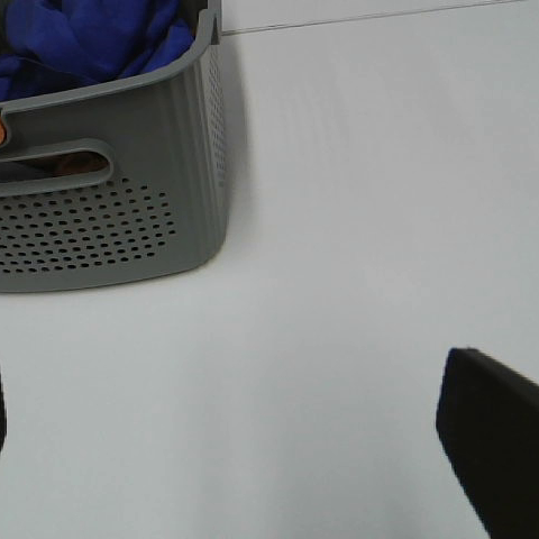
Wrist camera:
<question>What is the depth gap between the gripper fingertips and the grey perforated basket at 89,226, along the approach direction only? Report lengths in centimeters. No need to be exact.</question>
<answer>27 cm.</answer>
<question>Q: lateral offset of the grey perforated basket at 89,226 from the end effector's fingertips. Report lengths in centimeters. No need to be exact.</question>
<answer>9 cm left.</answer>
